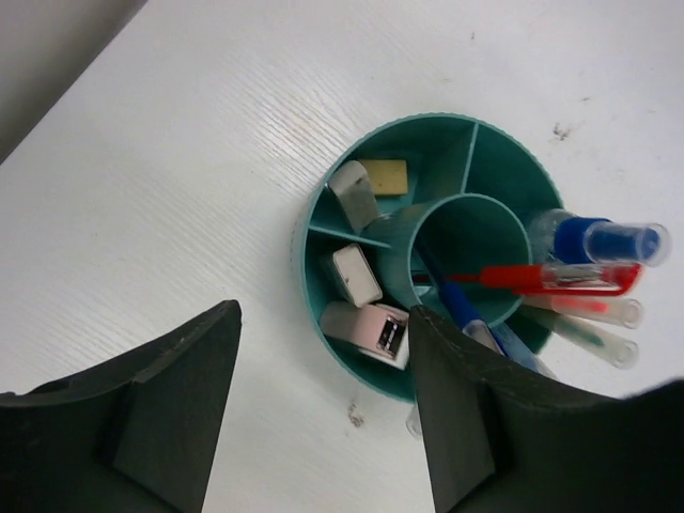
How far does the camera sit from the spot at x=26, y=345? I need it in inches.
10.2 inches from the camera.
Is an inner cylinder visible?
yes
Which of the blue pen @ x=450, y=297 and the spot at x=343, y=479 is at the front, depth-wise? Write "null" for anything that's not in the picture.
Looks like the blue pen @ x=450, y=297.
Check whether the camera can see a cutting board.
no
How far from the camera would you say the spot at x=345, y=124 is? I need it in inches.
Maybe 11.6 inches.
